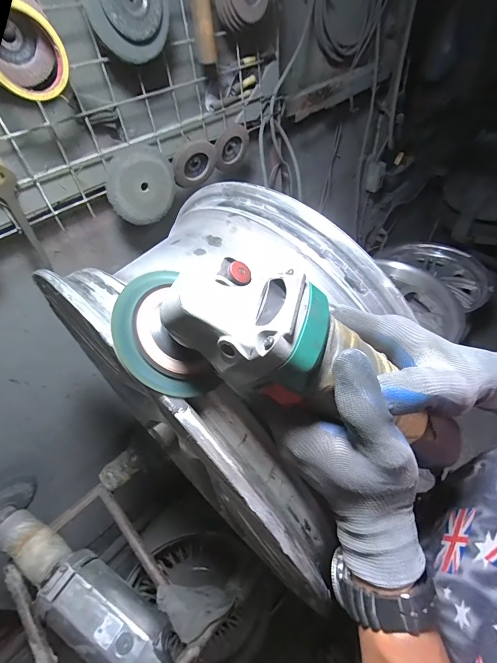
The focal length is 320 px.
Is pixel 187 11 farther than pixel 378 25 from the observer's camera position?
No

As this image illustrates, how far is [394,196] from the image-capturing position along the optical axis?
4.816ft

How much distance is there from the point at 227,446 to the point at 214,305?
0.12 m

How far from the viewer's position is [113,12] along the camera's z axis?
1.401 feet

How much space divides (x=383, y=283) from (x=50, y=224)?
0.54 meters

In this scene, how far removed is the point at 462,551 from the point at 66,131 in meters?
0.69

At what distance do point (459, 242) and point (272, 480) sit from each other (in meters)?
1.79

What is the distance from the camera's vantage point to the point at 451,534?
0.28 m

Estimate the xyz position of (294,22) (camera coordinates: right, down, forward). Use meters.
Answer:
(0.111, -0.731, 0.764)

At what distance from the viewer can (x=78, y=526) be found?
103.0 centimetres

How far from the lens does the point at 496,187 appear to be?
1355 millimetres

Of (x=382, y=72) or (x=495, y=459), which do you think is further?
(x=382, y=72)

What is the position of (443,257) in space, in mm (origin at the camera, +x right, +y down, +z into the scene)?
(845, -319, 1382)

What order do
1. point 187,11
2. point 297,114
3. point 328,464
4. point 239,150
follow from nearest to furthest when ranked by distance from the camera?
1. point 328,464
2. point 187,11
3. point 239,150
4. point 297,114

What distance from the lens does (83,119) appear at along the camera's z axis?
0.49 m

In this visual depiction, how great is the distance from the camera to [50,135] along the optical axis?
1.565 ft

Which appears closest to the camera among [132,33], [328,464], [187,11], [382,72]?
[328,464]

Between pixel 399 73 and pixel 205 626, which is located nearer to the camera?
pixel 205 626

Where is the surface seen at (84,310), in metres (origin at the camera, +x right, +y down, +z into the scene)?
(-0.129, -0.016, 0.260)

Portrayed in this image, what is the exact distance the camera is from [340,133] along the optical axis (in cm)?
101.5

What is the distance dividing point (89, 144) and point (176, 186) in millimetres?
169

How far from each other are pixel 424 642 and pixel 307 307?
0.23 metres

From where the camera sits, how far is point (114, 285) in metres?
0.31
